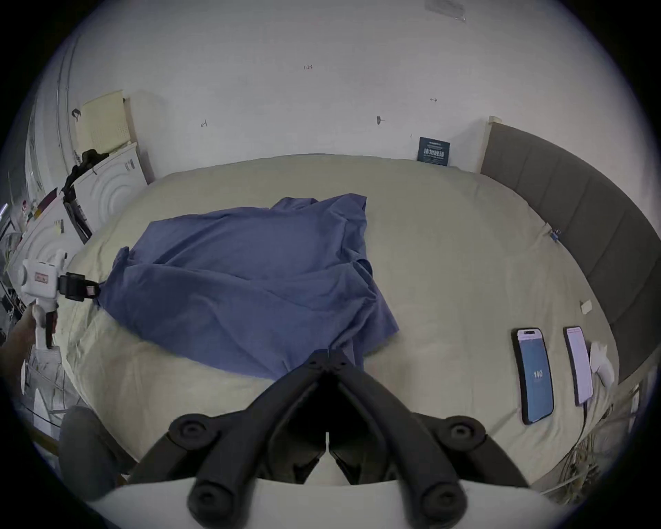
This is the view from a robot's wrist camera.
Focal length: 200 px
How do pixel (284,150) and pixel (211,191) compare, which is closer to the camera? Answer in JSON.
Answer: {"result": "pixel (211,191)"}
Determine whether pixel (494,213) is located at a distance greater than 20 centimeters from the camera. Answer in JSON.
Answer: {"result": true}
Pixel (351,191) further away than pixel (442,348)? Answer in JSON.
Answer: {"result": true}
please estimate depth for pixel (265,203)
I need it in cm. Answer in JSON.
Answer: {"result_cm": 46.8}
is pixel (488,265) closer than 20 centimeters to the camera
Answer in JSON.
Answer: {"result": false}
